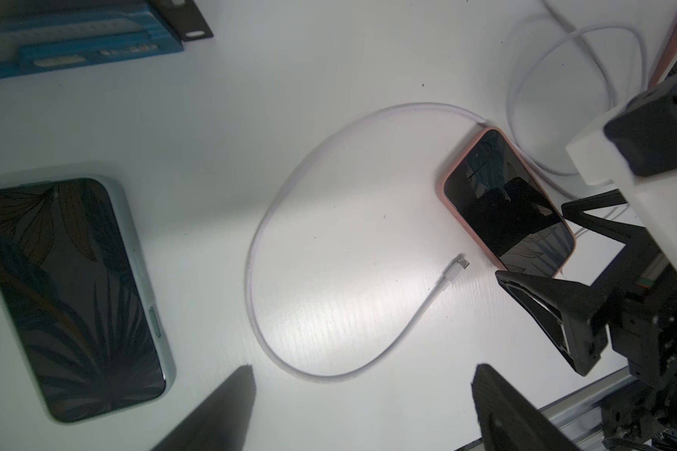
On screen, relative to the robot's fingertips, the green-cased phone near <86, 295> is higher.
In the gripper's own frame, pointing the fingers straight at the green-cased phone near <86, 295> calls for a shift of 17.7 centimeters left and 2.2 centimeters down.
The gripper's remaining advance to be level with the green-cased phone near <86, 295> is 6.7 centimeters.
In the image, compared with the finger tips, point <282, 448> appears lower.
